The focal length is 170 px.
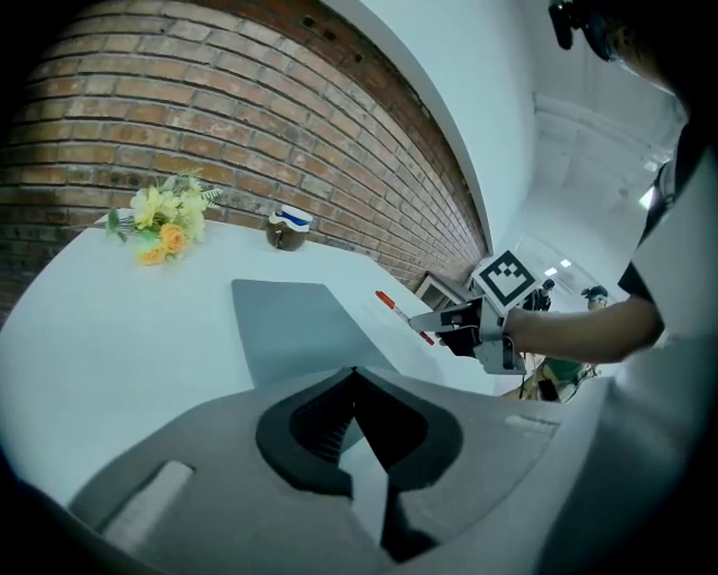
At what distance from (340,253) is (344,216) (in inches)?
7.78

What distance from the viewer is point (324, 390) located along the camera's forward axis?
0.074 metres

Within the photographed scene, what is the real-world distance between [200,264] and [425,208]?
1.038m

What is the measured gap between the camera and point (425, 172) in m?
0.734

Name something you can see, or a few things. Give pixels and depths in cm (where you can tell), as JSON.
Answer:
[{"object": "pen", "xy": [396, 310]}, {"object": "grey book", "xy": [291, 327], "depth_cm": 18.4}]

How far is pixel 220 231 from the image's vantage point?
0.970ft

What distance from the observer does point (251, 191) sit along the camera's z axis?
0.419 m

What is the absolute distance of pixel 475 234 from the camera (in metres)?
1.604

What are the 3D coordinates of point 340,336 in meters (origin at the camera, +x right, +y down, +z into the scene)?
(-0.018, 0.066, 0.210)

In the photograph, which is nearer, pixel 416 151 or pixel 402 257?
pixel 416 151

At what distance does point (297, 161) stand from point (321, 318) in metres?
0.492

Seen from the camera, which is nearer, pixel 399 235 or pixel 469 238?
pixel 399 235

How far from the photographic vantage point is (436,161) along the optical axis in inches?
28.49

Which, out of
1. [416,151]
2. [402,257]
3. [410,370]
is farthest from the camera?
[402,257]

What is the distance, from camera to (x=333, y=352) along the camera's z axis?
0.182 meters

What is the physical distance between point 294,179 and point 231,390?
1.835 ft

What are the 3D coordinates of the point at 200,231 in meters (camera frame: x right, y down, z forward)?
(-0.253, -0.086, 0.215)

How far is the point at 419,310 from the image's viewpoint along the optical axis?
0.457 meters
